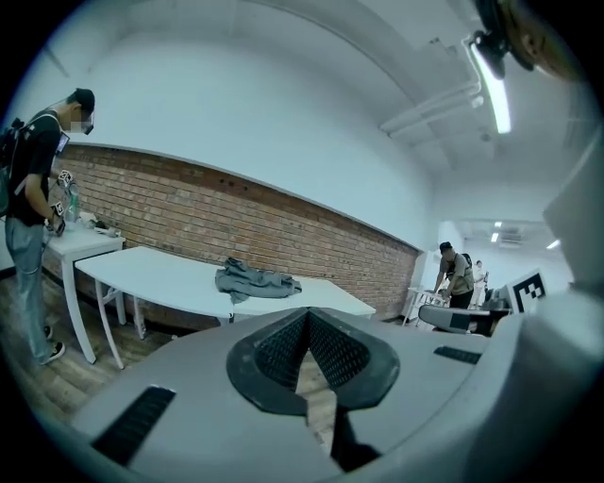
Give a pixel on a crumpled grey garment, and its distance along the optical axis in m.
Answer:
[254,280], 0.779 m

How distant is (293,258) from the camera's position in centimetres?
126.9

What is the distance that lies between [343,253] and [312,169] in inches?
35.62

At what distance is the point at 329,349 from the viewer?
0.267ft

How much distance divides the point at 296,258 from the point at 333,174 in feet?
2.752

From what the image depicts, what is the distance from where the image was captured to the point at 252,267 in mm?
1119

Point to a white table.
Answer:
(159, 278)

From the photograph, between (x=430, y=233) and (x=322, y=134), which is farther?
(x=430, y=233)

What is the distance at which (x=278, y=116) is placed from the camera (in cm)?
94.9

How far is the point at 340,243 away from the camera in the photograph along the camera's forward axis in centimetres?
148.3

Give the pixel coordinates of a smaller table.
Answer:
(81, 248)

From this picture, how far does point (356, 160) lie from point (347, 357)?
63.73 inches

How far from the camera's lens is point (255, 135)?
2.947ft

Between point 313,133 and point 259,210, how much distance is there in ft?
2.774

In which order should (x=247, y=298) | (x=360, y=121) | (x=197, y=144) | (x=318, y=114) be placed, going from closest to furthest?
1. (x=247, y=298)
2. (x=197, y=144)
3. (x=318, y=114)
4. (x=360, y=121)

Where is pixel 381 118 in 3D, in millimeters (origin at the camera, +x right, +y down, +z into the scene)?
(1058, -1688, 1472)

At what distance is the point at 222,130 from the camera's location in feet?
2.597

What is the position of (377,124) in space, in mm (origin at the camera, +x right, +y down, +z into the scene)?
(958, -1531, 1448)

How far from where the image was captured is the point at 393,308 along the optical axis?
215.9cm

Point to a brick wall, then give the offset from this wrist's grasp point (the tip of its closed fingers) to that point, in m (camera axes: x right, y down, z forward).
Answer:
(236,222), offset (-0.544, -0.191, 0.929)

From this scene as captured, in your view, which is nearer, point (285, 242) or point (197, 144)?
point (197, 144)
